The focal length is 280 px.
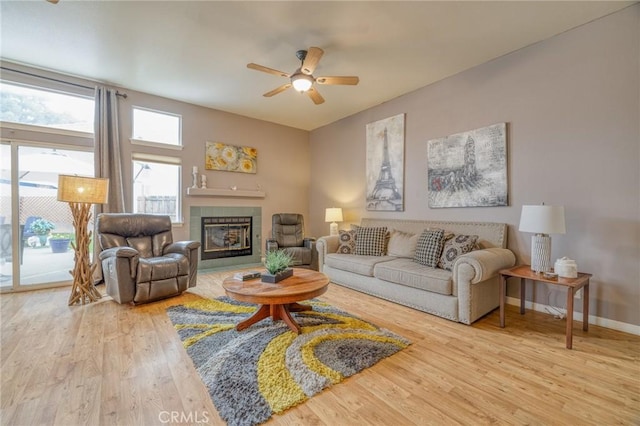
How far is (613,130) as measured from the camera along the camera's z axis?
2.51m

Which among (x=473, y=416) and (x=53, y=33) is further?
(x=53, y=33)

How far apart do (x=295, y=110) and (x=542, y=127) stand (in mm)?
3603

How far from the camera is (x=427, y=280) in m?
2.86

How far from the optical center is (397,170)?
4.34 meters

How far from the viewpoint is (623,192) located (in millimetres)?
2447

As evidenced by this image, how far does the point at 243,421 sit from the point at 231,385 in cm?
32

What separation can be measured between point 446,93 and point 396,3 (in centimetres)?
172

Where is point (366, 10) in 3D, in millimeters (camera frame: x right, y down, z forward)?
(415, -1805, 2457)

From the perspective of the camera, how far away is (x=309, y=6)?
2.42 m

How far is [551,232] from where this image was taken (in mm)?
2412

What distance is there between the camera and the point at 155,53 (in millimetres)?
3188

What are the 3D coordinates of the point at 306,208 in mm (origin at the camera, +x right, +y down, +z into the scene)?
(-308, -103, 6281)

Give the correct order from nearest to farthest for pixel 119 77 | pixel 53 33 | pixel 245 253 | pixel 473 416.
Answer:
pixel 473 416, pixel 53 33, pixel 119 77, pixel 245 253

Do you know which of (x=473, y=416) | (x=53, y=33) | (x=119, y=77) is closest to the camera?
(x=473, y=416)

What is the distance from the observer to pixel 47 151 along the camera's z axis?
369 centimetres

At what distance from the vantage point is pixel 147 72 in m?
3.63

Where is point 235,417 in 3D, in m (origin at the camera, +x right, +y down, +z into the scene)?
(-0.44, 1.06, 1.43)

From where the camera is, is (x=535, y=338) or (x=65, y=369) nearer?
(x=65, y=369)

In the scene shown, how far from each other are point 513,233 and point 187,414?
3441 millimetres

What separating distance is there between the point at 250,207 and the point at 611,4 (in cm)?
520

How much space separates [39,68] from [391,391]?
17.4 feet

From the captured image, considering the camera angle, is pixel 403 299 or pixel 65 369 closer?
pixel 65 369
